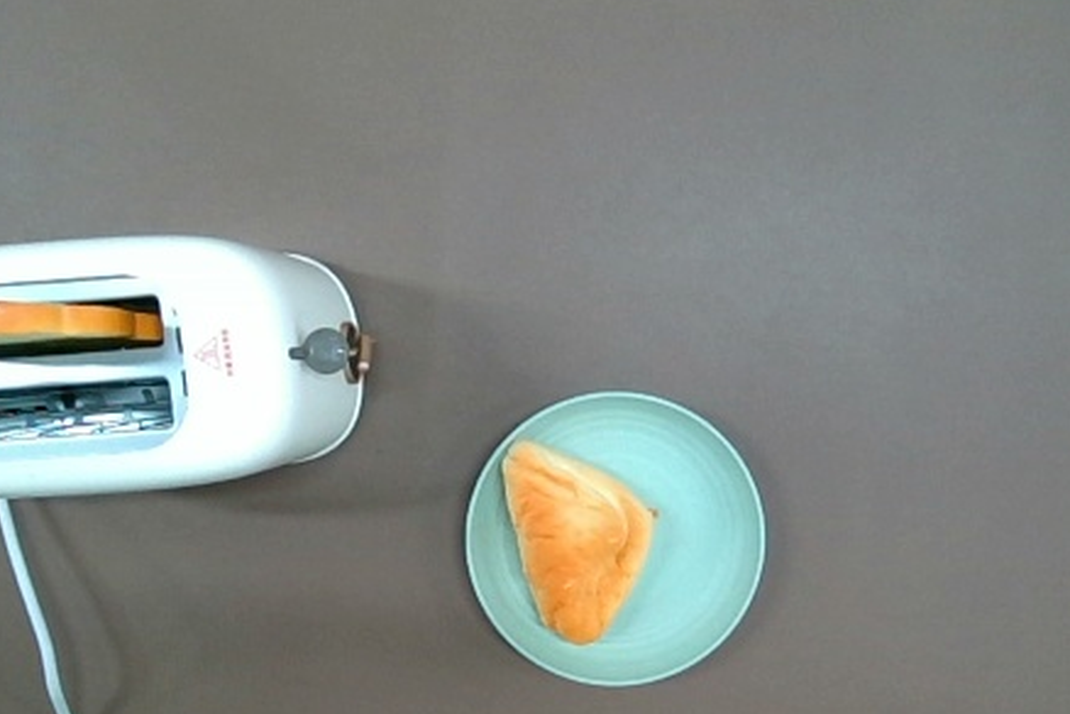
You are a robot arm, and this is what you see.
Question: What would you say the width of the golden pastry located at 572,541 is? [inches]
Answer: Roughly 3.7in.

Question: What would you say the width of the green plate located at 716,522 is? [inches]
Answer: Roughly 8.0in.

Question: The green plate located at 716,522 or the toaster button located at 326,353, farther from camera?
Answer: The green plate.

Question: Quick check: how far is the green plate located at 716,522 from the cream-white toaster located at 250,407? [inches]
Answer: Roughly 12.2in.

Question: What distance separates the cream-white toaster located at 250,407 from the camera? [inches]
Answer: Roughly 19.0in.

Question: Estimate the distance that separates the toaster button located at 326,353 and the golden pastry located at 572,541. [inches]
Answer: Roughly 7.7in.

